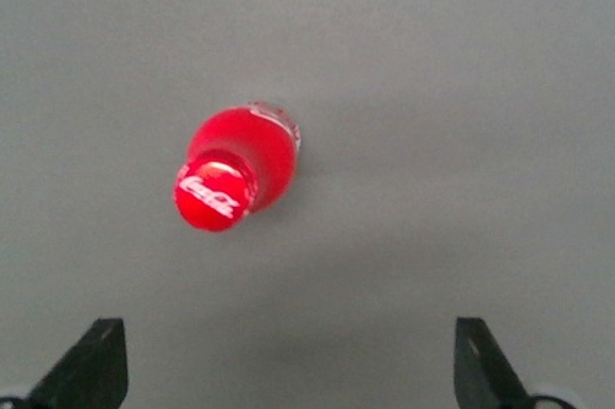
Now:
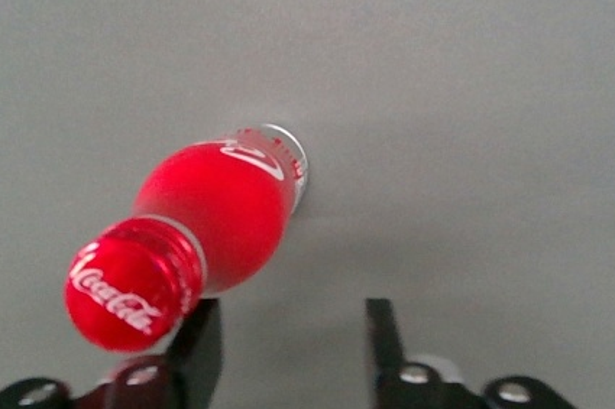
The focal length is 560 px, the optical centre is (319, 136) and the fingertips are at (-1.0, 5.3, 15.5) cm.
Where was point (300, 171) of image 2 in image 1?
[297, 134]
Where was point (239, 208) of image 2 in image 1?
[268, 148]
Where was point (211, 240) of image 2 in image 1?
[259, 168]
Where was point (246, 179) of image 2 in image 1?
[269, 128]
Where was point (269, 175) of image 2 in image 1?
[285, 131]
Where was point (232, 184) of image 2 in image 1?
[261, 131]
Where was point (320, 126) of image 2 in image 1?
[311, 100]
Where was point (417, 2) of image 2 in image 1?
[387, 1]
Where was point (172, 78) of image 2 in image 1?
[190, 63]
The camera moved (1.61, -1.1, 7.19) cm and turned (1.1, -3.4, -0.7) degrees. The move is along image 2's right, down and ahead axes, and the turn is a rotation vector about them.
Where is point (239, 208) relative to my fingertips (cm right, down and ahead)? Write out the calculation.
In image 1: (268, 148)
Lens distortion: small
Without the rotation = (268, 148) rotated by (-1.1, 3.4, 0.7) degrees = (301, 158)
Shift in x = 301 - 239 = 62 px
Pixels from centre = 301 - 319 = -18 px
Depth = (focal length × move right - pixels from centre × move ahead) / shift = (560 × 1.61 - (-18) × 7.19) / 62 = (901.6 - (-129.42)) / 62 = 1031.02 / 62 = 16.6 cm
Right of the camera = (x - centre x) × depth / focal length = (239 - 319) × 16.6 / 560 = -2.4 cm
Down from the camera = (y - centre y) × depth / focal length = (208 - 136) × 16.6 / 560 = 2.1 cm
From the fingertips = (right, down, depth) - fingertips = (-2.4, 2.1, 16.6) - (-1.0, 5.3, 15.5) = (-1.4, -3.2, 1.1) cm
Between the fingers? no
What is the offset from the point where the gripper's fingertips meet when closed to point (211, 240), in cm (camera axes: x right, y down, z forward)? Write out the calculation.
In image 1: (259, 168)
Lens distortion: small
Without the rotation = (259, 168) rotated by (-1.1, 3.4, 0.7) degrees = (292, 178)
Shift in x = 292 - 211 = 81 px
Pixels from centre = 292 - 319 = -27 px
Depth = (focal length × move right - pixels from centre × move ahead) / shift = (560 × 1.61 - (-27) × 7.19) / 81 = (901.6 - (-194.13)) / 81 = 1095.73 / 81 = 13.5 cm
Right of the camera = (x - centre x) × depth / focal length = (211 - 319) × 13.5 / 560 = -2.6 cm
Down from the camera = (y - centre y) × depth / focal length = (240 - 136) × 13.5 / 560 = 2.5 cm
From the fingertips = (right, down, depth) - fingertips = (-2.6, 2.5, 13.5) - (-1.0, 5.3, 15.5) = (-1.6, -2.8, -2.0) cm
Between the fingers? no
